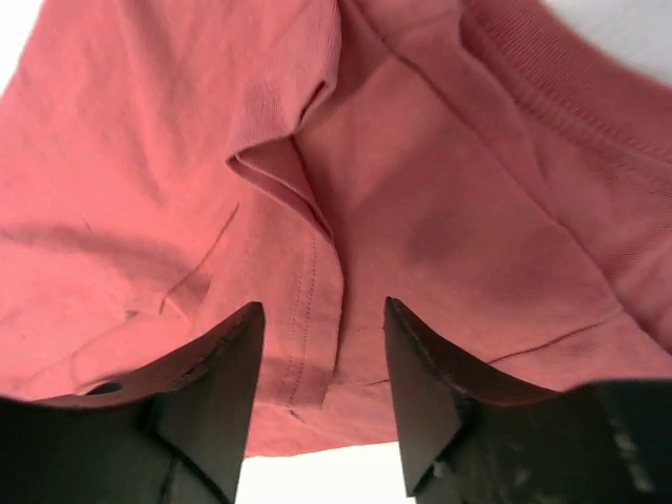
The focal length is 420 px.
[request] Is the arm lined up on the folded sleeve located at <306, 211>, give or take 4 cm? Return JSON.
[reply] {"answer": true}
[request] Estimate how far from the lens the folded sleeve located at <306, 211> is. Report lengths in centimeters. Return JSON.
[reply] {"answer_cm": 16.0}
